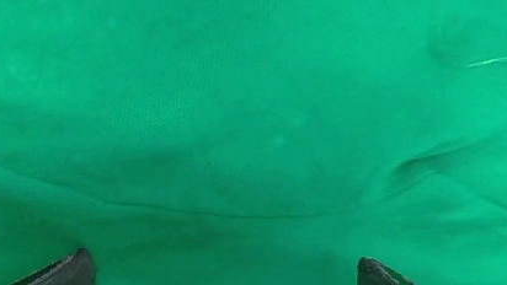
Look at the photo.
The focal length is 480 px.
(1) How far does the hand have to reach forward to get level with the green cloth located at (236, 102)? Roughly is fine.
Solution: The forward offset of the green cloth located at (236, 102) from the gripper's fingertips along the approach axis is 5 centimeters.
